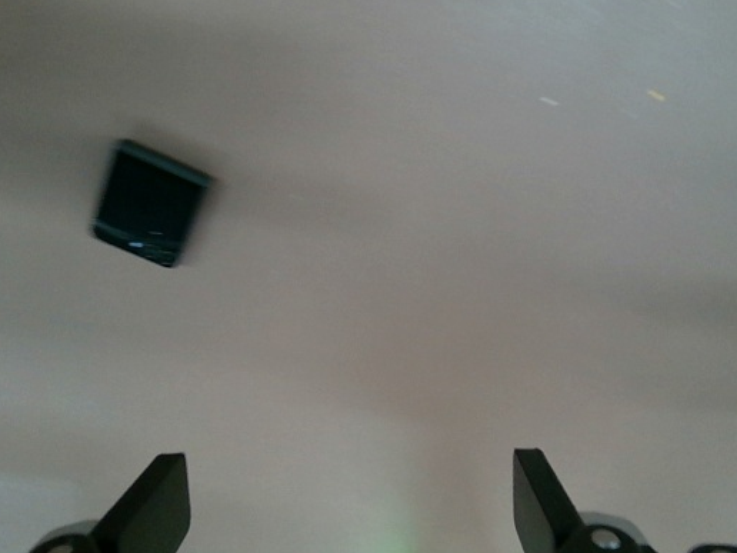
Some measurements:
Okay, pixel (46, 290) versus pixel (300, 76): which one's closer to the camera?
[a] pixel (300, 76) [b] pixel (46, 290)
Answer:
a
How far does the camera sit from pixel (359, 210)?
[a] 74 cm [b] 26 cm [c] 125 cm [d] 44 cm
Answer:
d
Next, the distance between pixel (366, 352) and pixel (300, 76).
[a] 24 cm [b] 48 cm
Answer:
a
Pixel (530, 317) — depth?
[a] 99 cm [b] 69 cm [c] 48 cm
Answer:
c
Need depth of pixel (7, 417) from the camera.
[a] 53 cm [b] 113 cm [c] 25 cm [d] 241 cm
Answer:
a
Camera distance of pixel (226, 487)?
[a] 27 cm [b] 57 cm [c] 6 cm [d] 13 cm
Answer:
b
Please estimate how far pixel (530, 317) lies from pixel (226, 487).
[a] 15 cm [b] 23 cm [c] 35 cm
Answer:
c
distance from camera to pixel (366, 352)?
[a] 32 cm [b] 50 cm
Answer:
b
